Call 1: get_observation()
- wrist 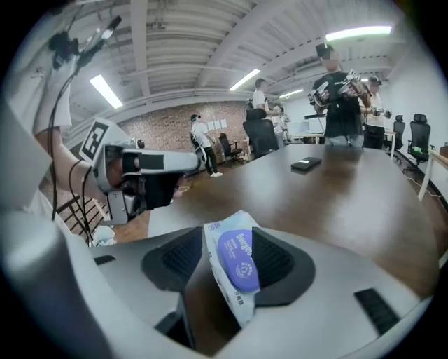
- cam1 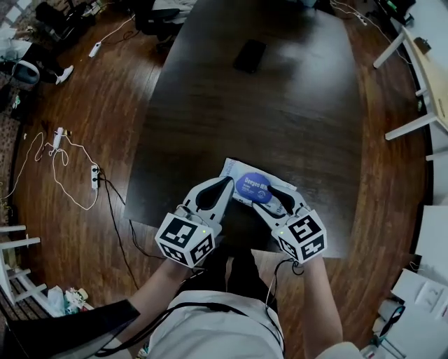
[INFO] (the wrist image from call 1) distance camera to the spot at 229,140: 4.1 m
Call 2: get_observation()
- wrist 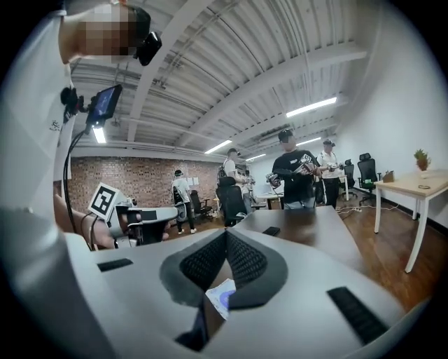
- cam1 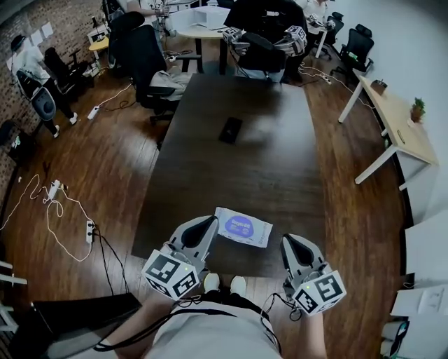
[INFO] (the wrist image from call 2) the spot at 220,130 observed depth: 3.4 m
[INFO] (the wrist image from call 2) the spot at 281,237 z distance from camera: 0.5 m
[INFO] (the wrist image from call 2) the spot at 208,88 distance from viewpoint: 1.7 m
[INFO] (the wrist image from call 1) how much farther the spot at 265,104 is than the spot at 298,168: 1.0 m
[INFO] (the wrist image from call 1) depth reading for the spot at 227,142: 3.6 m
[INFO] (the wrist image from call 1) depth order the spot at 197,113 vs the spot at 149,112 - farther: the spot at 197,113
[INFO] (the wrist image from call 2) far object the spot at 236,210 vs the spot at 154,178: the spot at 154,178
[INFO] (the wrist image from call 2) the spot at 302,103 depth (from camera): 2.2 m
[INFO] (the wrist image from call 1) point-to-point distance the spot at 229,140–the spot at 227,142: 0.6 m
